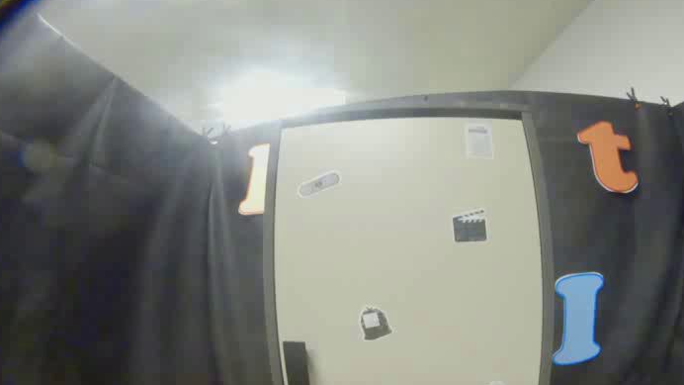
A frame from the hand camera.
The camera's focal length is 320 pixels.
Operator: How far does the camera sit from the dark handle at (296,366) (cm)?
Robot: 34.4 cm
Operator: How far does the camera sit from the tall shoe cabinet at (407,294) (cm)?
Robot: 36.9 cm
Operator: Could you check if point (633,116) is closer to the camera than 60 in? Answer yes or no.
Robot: yes
